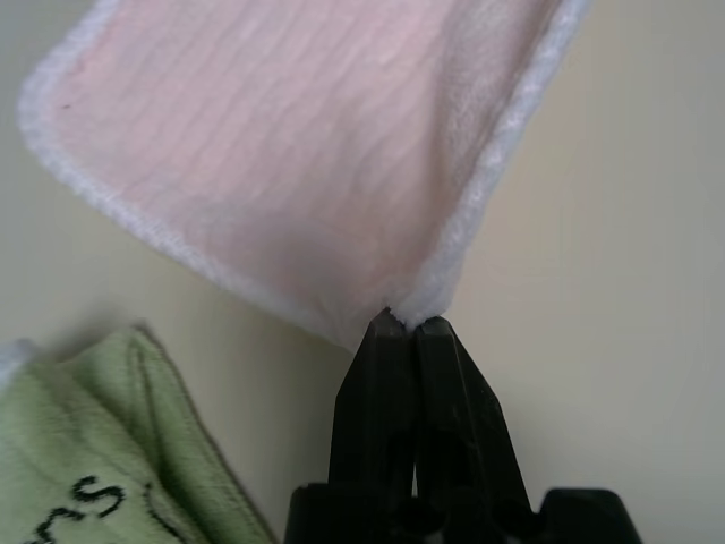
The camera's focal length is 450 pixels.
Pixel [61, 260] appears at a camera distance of 8 inches.
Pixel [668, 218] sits 6 inches from the camera.
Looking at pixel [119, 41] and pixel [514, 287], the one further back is pixel [119, 41].
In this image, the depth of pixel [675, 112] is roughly 7 inches.
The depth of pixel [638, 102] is 7 inches.
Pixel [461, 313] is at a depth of 7 inches.
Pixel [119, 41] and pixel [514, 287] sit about 8 inches from each other.
